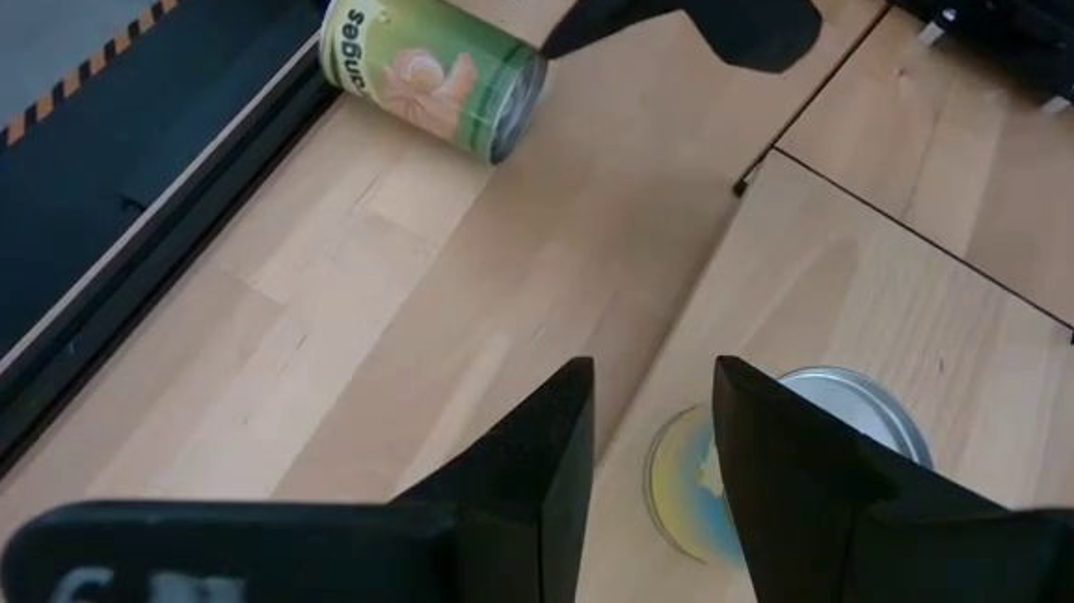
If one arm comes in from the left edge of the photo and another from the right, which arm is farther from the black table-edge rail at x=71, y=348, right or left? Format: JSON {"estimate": "right"}
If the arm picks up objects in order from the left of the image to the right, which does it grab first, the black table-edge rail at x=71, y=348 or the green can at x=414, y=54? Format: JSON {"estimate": "the black table-edge rail"}
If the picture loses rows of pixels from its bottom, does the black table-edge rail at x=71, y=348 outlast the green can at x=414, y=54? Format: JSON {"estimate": "no"}
